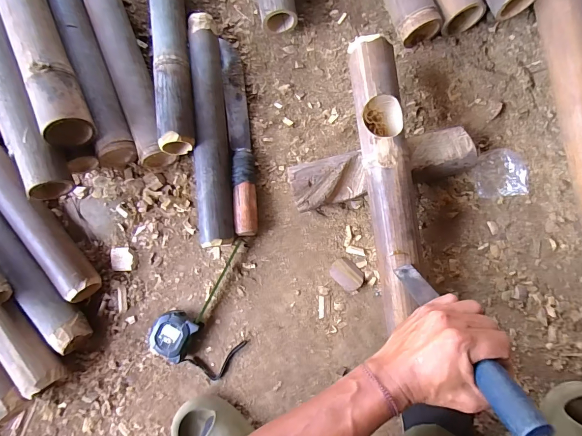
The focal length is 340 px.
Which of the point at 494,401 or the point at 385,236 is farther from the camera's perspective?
the point at 385,236

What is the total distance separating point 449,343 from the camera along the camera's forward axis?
282 millimetres

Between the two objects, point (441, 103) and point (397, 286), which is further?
point (441, 103)

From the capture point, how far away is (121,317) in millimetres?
569

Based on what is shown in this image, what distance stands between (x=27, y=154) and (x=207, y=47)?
31.0 cm

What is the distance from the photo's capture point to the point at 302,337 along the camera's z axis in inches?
20.89

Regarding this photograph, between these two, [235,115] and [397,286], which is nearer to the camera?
[397,286]

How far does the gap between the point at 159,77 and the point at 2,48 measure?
240 millimetres

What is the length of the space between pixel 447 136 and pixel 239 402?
52.4cm

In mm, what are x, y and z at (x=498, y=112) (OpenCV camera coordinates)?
(322, -164, 518)

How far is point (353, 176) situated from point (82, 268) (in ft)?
1.501

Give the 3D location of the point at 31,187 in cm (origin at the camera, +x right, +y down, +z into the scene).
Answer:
(-36.9, -4.3, 48.6)

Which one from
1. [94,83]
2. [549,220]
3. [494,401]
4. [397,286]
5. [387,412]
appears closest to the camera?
[494,401]

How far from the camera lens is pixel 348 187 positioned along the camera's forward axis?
515mm

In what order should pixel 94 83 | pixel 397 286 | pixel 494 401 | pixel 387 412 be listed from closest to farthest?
pixel 494 401 → pixel 387 412 → pixel 397 286 → pixel 94 83

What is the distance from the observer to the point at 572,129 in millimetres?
456

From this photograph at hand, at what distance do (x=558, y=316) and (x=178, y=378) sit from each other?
591 mm

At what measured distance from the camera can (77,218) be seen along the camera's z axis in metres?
0.584

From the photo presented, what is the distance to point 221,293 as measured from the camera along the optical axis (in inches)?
21.77

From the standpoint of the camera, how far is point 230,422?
1.690 ft

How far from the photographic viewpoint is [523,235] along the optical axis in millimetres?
503

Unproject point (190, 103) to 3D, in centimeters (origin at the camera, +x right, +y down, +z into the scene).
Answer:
(-15.7, -18.0, 53.2)

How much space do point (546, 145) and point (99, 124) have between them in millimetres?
697
